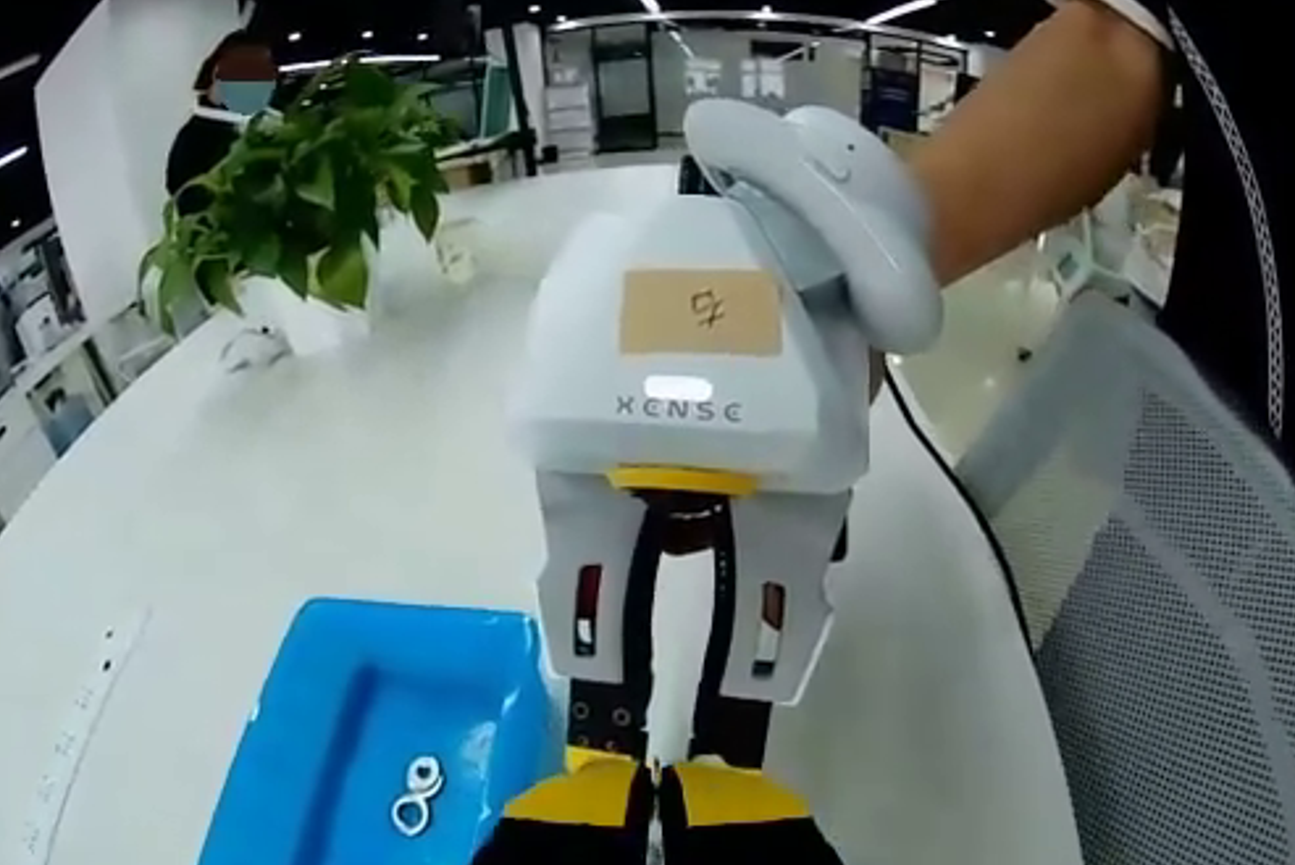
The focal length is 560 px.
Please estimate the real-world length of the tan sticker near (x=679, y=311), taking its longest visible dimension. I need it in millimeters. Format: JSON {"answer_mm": 26}
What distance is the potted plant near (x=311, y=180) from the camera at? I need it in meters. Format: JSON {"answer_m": 0.365}
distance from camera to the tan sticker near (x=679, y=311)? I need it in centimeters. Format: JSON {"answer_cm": 8.9}
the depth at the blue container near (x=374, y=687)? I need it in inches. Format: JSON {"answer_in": 9.6}
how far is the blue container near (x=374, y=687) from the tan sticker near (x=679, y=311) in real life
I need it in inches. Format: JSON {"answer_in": 9.6}
